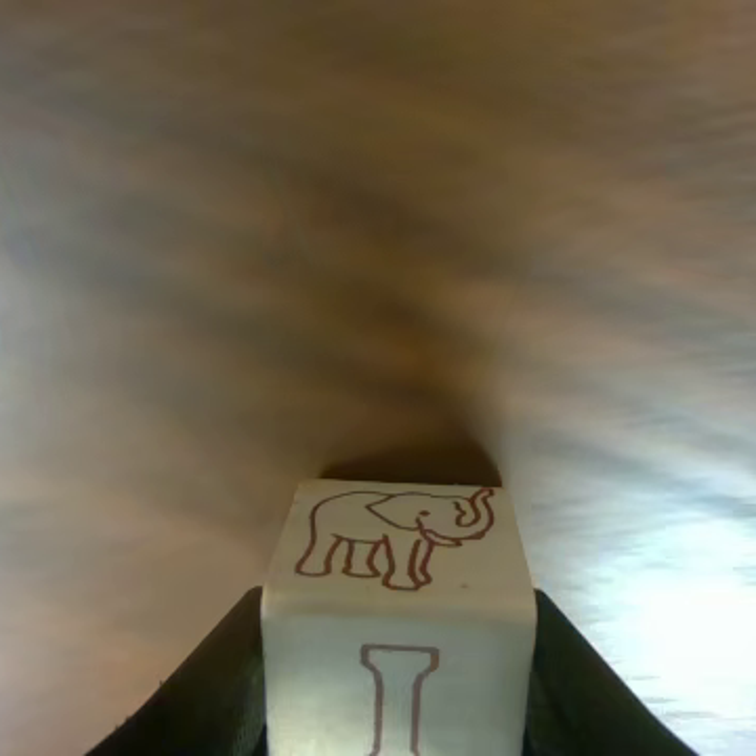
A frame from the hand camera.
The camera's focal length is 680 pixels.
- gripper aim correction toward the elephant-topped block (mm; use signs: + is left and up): -1, 16
